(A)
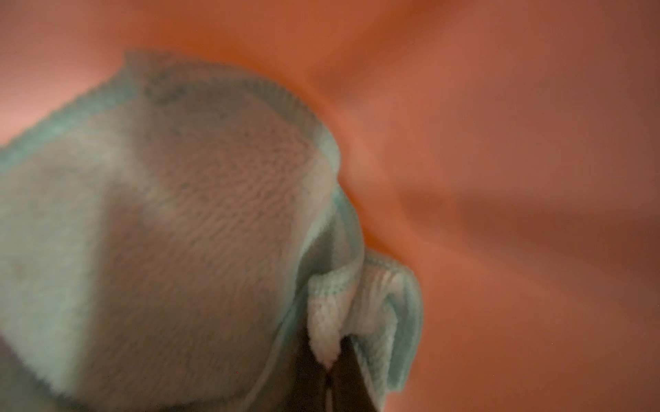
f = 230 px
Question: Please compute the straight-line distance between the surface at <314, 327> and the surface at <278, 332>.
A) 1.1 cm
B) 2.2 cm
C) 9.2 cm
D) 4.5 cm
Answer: B)

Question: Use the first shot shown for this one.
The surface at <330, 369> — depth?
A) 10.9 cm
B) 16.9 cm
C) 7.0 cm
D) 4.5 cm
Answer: C)

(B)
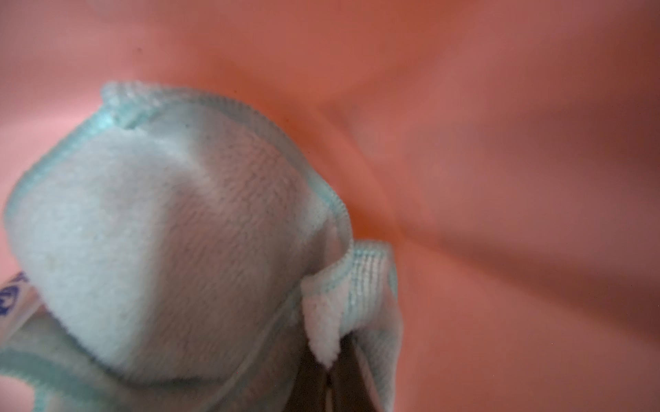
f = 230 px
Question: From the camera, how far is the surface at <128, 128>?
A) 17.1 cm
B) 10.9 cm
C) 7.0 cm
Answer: C)

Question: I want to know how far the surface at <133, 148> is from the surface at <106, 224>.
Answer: 2.3 cm

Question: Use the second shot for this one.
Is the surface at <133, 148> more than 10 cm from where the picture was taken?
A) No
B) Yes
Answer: A)

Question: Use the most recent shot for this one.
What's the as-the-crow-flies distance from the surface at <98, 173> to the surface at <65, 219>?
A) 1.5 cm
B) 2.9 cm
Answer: A)

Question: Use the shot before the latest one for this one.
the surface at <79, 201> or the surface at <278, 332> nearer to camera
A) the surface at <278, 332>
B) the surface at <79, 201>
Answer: B)

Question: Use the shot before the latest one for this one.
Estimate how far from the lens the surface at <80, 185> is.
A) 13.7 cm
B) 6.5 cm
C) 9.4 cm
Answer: B)

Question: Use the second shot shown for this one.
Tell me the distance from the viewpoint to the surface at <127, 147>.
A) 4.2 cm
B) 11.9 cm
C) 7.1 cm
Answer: C)

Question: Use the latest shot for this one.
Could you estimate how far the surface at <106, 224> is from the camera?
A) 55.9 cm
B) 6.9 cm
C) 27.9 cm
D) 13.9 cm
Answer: B)

